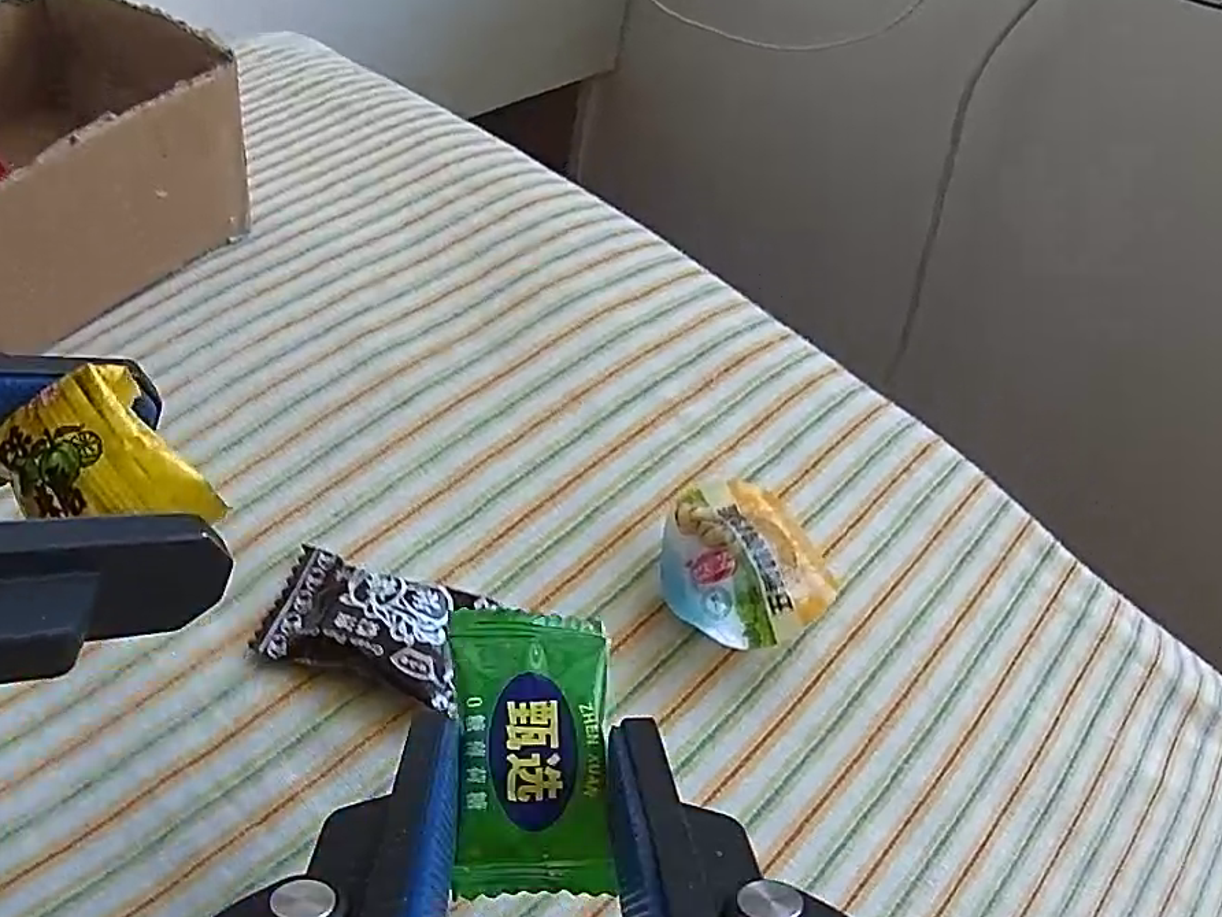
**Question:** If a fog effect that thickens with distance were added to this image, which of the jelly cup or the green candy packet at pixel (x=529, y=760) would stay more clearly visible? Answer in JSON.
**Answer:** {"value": "the green candy packet"}

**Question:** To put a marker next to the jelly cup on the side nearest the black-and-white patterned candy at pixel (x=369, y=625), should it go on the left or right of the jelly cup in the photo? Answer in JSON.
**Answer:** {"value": "left"}

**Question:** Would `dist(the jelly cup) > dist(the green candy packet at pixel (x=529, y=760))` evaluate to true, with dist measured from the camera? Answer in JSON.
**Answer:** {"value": "yes"}

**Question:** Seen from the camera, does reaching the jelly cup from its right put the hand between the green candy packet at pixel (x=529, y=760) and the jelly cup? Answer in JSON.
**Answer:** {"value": "no"}

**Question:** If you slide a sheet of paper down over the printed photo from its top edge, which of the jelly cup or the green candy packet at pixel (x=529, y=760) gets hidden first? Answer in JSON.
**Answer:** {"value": "the jelly cup"}

